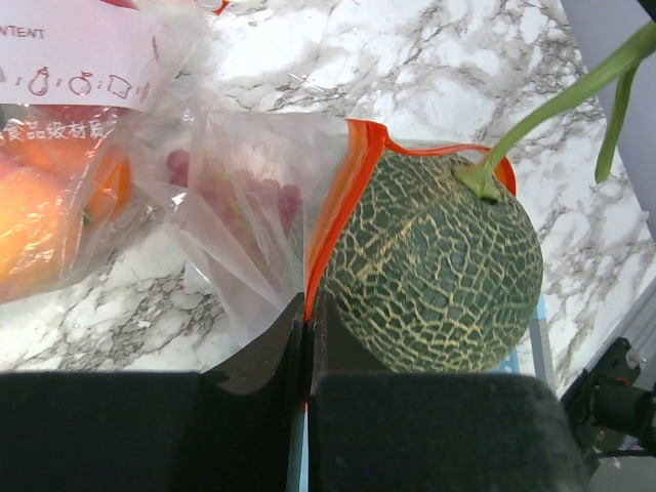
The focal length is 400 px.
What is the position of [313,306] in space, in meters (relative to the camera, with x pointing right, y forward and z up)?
(-0.006, 0.125, -0.017)

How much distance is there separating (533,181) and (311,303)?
47.9 cm

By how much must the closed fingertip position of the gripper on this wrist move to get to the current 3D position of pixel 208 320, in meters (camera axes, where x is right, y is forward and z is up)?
(-0.097, 0.191, -0.040)

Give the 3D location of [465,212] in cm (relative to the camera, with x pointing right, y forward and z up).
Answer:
(5.3, 15.8, 1.5)

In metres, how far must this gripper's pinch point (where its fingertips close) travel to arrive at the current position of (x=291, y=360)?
0.07

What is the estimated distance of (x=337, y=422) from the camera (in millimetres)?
31

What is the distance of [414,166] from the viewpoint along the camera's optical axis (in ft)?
0.54

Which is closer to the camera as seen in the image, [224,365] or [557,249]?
[224,365]

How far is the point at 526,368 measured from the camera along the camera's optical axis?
0.51 meters

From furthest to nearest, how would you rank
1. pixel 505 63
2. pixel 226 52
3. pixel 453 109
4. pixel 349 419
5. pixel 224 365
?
pixel 505 63 > pixel 453 109 > pixel 226 52 > pixel 224 365 > pixel 349 419

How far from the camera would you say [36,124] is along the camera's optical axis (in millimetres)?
196

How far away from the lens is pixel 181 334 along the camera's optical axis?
1.086ft

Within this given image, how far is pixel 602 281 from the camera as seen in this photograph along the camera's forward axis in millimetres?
575

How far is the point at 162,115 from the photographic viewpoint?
0.31 meters

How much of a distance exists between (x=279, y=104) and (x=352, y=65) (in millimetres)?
91

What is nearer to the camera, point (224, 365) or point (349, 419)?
point (349, 419)

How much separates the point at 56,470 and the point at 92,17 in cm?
23.8

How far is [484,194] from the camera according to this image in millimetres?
166

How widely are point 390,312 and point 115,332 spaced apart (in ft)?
0.83

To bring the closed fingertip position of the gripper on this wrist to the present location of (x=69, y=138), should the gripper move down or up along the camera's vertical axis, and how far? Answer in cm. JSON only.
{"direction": "up", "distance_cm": 7.8}

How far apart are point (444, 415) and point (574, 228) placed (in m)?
0.61

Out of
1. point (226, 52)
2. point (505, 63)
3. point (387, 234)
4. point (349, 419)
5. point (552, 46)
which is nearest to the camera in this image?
point (349, 419)

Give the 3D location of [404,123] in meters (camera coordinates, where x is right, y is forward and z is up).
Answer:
(0.077, 0.427, 0.136)

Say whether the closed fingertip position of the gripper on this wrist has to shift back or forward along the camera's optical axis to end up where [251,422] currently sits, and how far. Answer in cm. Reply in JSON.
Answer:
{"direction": "back", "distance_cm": 10.2}

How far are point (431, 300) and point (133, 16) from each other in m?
0.21

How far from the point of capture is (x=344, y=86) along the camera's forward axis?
1.301ft

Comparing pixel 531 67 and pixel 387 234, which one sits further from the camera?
pixel 531 67
